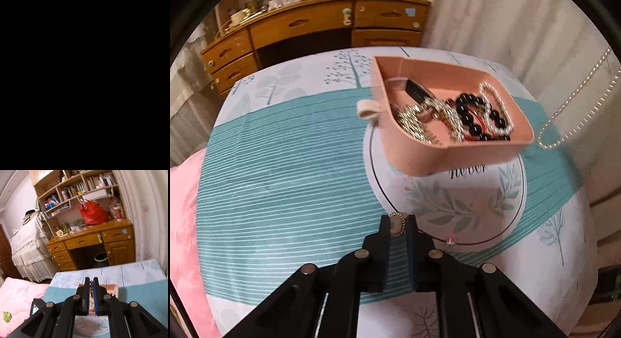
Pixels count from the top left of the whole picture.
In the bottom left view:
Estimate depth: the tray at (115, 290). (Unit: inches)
12.0
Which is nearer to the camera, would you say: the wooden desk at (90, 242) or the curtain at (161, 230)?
curtain
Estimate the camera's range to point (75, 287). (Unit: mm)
435
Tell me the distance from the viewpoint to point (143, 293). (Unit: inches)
10.2
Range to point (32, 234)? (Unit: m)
1.265
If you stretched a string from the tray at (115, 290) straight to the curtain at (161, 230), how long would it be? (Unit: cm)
36.0
